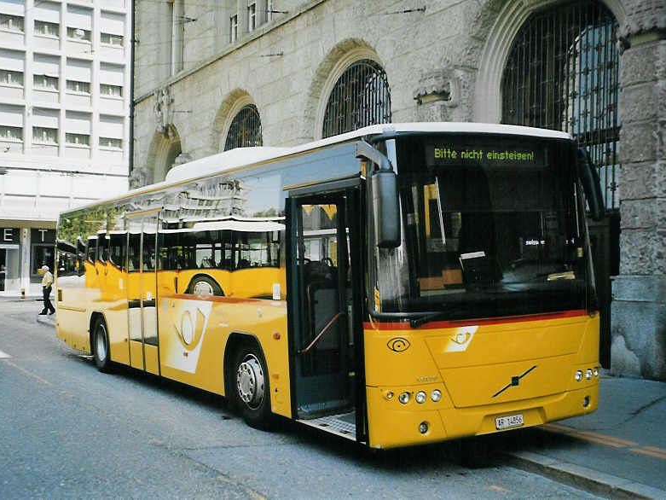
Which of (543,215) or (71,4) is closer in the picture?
(543,215)

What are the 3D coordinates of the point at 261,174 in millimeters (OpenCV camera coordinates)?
(-716, -755, 8142)

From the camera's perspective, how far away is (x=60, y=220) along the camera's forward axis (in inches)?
588

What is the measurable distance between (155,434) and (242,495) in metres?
2.36

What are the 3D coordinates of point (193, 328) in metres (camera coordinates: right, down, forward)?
(-1.61, 0.91, 9.38)

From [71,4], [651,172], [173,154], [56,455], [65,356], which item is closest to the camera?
[56,455]

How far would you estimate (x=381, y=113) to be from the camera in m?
16.5

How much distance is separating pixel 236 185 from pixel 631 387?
5.14m

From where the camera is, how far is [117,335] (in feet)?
39.0

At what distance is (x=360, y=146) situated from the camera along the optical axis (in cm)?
624

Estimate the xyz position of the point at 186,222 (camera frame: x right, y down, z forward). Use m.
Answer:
(-1.74, -0.33, 9.69)

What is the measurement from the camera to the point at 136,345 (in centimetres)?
1112

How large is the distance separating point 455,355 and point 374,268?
36.1 inches

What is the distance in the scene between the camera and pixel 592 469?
20.2 ft

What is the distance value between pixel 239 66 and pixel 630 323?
14.2 metres

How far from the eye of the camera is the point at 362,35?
1632 centimetres

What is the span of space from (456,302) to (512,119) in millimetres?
7673

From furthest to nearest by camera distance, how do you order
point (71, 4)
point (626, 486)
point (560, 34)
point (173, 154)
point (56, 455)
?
1. point (71, 4)
2. point (173, 154)
3. point (560, 34)
4. point (56, 455)
5. point (626, 486)

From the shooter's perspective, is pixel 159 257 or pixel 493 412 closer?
pixel 493 412

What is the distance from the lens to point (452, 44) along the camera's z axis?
13.7 metres

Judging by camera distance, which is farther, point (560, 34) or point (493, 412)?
point (560, 34)

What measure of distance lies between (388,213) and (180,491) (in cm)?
250

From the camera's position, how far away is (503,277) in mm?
6418
